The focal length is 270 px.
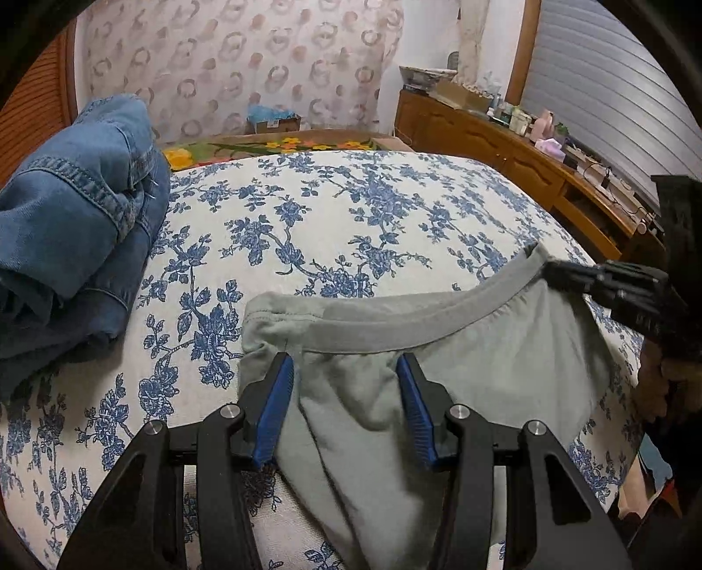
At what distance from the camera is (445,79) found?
4.361ft

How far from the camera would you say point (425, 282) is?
17.9 centimetres

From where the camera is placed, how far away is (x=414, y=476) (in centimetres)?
9.1

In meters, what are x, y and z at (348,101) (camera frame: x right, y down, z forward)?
(0.030, -1.402, 1.619)

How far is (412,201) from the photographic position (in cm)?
25.1

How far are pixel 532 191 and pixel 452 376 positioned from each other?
1.380 meters

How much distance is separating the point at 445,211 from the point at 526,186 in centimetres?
124.6

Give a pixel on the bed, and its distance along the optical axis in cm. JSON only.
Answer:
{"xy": [351, 211], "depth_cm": 22.5}

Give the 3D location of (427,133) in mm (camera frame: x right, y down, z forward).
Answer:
(577, -1117, 1591)

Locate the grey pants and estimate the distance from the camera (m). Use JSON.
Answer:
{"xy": [461, 377], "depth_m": 0.129}

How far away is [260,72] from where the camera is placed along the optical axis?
1275 mm

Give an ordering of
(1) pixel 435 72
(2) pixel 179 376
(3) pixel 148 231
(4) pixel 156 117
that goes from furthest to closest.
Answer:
(1) pixel 435 72 > (4) pixel 156 117 > (3) pixel 148 231 > (2) pixel 179 376

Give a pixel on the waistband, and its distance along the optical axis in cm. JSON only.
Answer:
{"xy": [417, 325], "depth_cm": 14.1}

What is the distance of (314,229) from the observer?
20.2 cm

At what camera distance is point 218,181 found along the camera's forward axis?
242 mm

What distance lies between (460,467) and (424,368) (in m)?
0.079

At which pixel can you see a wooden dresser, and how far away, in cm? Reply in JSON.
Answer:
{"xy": [505, 145], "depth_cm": 109.7}

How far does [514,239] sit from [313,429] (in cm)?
26.2

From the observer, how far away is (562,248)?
0.254m

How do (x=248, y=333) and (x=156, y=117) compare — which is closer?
(x=248, y=333)

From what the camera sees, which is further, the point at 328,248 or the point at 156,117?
the point at 156,117
